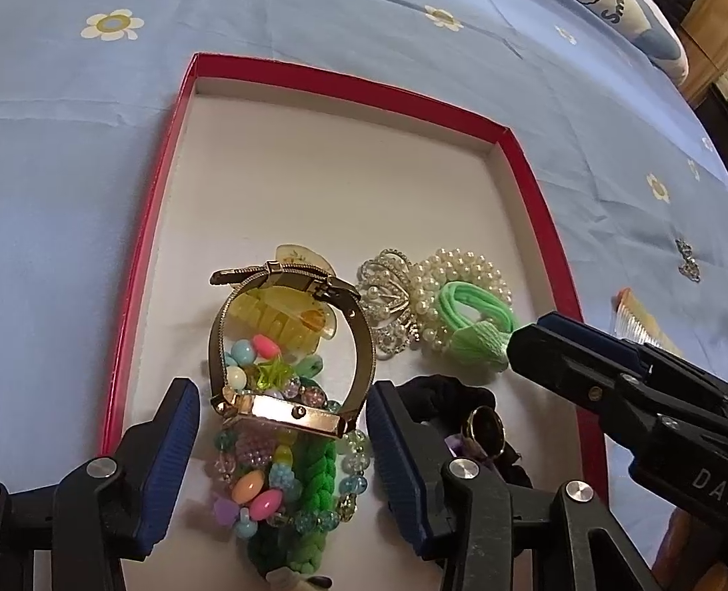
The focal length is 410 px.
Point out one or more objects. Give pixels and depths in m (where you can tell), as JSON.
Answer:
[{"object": "white floor", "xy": [301, 180], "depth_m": 0.203}, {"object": "gold mesh-band watch", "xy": [292, 344]}]

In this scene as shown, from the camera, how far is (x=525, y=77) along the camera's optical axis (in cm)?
36.5

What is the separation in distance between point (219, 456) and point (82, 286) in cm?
8.7

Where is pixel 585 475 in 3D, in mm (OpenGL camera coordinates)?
(117, -90, -175)

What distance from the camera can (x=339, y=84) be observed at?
22.4 centimetres

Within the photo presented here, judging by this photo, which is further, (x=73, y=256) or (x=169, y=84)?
(x=169, y=84)

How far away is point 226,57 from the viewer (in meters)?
0.195

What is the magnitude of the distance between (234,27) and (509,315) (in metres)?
0.261

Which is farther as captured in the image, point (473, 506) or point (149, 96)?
point (149, 96)

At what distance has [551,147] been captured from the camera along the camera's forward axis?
0.322m

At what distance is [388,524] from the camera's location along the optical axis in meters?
0.146

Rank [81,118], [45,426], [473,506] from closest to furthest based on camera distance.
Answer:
[473,506] < [45,426] < [81,118]

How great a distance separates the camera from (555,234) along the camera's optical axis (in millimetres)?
225

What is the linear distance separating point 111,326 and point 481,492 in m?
0.139

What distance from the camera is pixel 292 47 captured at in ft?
0.824

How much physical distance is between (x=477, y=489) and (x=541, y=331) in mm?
87

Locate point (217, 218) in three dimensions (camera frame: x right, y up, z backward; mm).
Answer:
(-66, 35, -176)

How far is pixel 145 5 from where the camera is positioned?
0.727 ft
